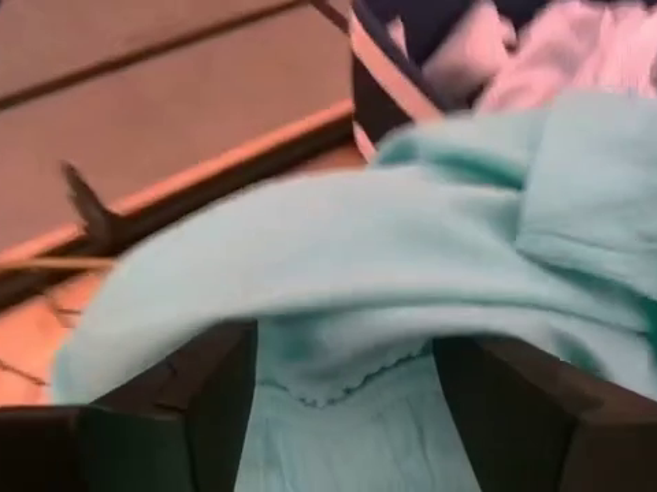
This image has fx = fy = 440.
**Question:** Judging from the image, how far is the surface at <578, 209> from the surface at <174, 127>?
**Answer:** approx. 163 centimetres

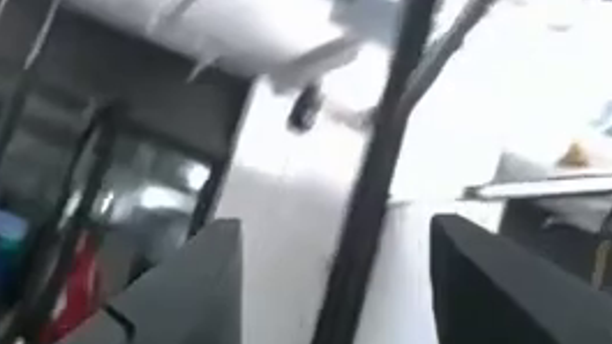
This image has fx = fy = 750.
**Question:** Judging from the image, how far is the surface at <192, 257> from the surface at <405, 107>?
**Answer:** approx. 76 centimetres

